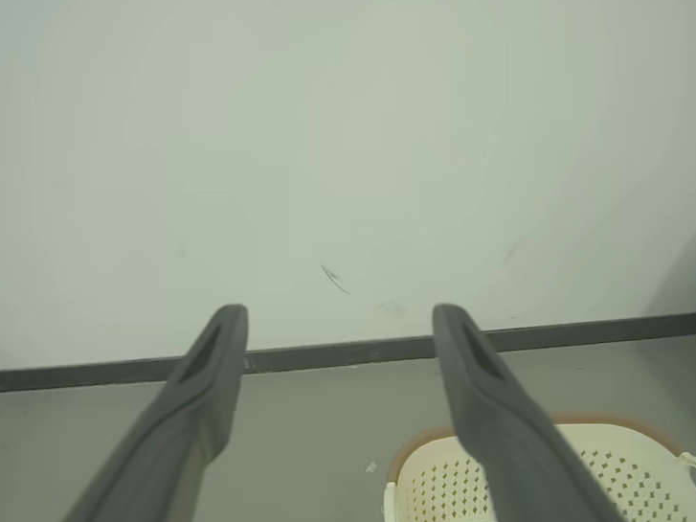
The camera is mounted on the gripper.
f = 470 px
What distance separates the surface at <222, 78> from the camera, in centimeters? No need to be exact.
roughly 52 cm

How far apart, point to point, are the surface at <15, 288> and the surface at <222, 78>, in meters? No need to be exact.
roughly 0.45 m

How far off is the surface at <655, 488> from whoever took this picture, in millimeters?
roughly 453 mm

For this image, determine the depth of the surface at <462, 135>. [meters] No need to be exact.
roughly 0.57 m

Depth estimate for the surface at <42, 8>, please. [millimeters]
roughly 472 mm

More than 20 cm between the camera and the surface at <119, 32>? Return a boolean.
true

